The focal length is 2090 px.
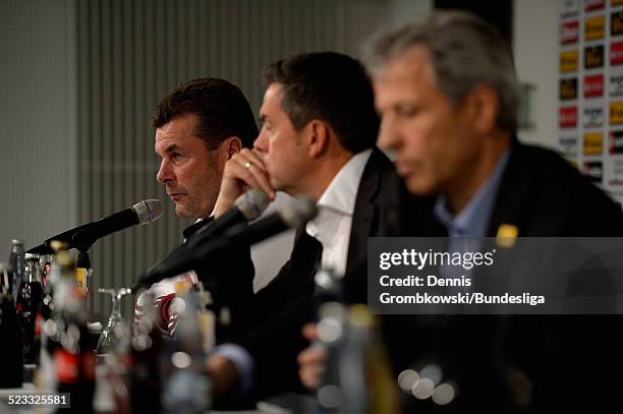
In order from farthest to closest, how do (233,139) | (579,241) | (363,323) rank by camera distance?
1. (233,139)
2. (579,241)
3. (363,323)

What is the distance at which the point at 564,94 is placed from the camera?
34.9 feet

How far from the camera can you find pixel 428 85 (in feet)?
10.4

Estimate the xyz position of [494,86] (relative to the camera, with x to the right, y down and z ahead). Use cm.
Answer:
(28, -18, 322)

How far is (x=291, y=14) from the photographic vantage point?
13.5m

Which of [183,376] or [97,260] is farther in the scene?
[97,260]

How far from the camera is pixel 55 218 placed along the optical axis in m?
12.5

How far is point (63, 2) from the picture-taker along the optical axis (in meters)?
12.5

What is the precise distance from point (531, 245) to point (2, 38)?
31.0ft

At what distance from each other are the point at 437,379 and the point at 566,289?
77 centimetres

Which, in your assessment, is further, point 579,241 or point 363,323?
point 579,241

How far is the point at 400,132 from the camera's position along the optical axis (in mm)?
3221

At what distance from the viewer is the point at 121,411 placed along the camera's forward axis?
9.75ft

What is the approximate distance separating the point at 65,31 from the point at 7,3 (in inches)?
16.3

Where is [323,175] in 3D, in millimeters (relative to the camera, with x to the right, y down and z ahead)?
(26, -69, 4574)

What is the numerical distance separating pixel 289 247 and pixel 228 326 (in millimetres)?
1791

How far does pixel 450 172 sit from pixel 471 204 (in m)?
0.11

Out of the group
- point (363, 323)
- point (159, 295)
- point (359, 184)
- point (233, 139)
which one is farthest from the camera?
point (233, 139)

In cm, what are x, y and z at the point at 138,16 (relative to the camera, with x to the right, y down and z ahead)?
(-107, -118, 1299)

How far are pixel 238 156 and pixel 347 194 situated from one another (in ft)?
2.18

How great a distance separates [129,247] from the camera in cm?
1320

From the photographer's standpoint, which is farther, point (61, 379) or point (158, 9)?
point (158, 9)

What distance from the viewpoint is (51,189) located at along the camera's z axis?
1255 centimetres
